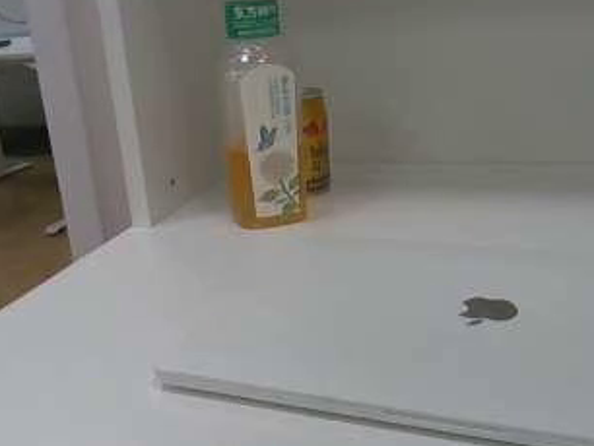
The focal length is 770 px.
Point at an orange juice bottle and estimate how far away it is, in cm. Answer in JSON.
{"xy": [261, 84], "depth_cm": 57.7}
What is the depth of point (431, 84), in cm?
75.8
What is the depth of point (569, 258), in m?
0.480
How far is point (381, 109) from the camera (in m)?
0.785
